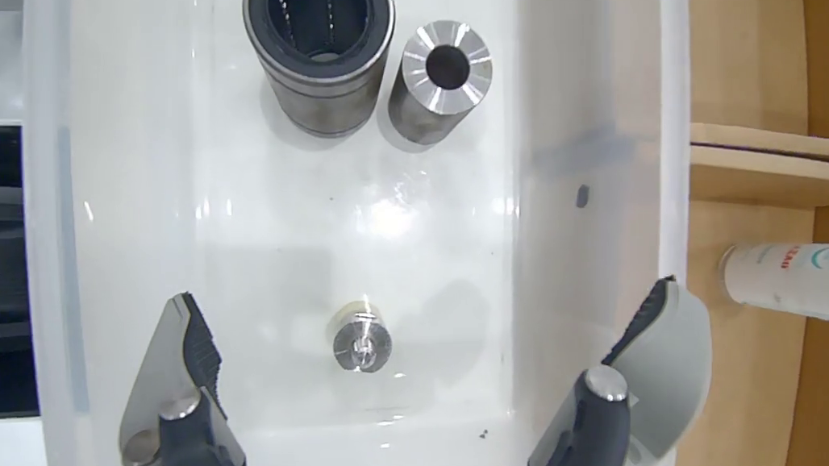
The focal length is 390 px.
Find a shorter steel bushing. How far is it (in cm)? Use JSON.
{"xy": [439, 80], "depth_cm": 16.4}
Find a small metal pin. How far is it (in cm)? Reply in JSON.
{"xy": [361, 346], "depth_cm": 16.6}
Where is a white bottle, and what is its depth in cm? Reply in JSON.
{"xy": [818, 287], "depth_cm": 17.9}
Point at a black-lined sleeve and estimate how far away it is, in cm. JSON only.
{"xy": [319, 44], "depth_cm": 17.2}
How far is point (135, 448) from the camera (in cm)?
8.0
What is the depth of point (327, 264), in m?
0.20
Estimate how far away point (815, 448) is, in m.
0.24
